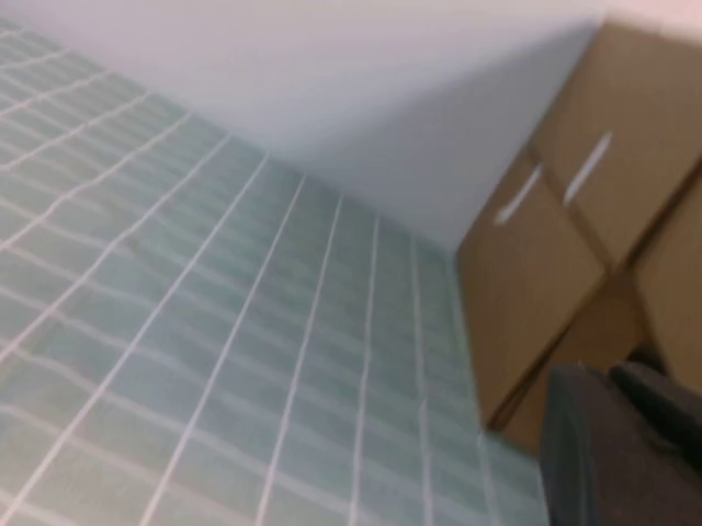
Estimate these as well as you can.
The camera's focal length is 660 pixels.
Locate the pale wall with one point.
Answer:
(x=363, y=99)
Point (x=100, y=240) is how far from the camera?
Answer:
It's about 18.3 inches away.
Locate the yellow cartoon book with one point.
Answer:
I can't see the yellow cartoon book here.
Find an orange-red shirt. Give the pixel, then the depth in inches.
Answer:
I don't see any orange-red shirt in this image.
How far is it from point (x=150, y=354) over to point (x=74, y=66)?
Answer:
Around 19.3 inches, point to point.
